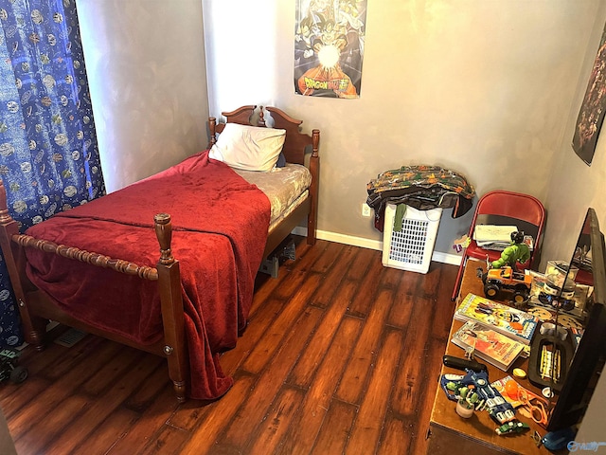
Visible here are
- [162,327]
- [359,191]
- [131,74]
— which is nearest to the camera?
[162,327]

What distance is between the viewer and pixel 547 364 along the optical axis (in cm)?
142

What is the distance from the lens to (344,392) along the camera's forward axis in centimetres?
205

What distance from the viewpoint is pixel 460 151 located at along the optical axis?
2.97 metres

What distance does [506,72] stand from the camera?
2.70 m

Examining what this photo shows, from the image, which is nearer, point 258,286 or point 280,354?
point 280,354

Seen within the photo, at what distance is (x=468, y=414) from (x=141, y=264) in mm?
1364

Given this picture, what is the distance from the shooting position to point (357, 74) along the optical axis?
3.05m

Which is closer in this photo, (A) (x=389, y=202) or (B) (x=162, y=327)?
(B) (x=162, y=327)

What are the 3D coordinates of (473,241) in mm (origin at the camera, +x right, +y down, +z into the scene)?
(1052, 85, 2641)

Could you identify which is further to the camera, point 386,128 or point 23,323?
point 386,128

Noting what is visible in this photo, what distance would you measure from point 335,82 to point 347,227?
3.69 feet

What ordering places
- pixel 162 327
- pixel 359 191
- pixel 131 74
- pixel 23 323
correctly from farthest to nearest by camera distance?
pixel 359 191 → pixel 131 74 → pixel 23 323 → pixel 162 327

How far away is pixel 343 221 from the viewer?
3.51 m

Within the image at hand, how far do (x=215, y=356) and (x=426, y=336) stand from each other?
119 centimetres

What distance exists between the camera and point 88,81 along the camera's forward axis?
2492mm

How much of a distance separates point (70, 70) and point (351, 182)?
6.57ft

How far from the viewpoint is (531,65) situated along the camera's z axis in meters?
2.63

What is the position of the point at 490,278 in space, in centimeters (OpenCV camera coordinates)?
(83, 22, 190)

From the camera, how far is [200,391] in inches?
75.9

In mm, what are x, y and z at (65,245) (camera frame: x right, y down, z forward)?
(-1073, 84, 1940)

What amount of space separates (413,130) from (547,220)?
41.4 inches

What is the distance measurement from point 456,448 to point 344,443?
2.20 feet
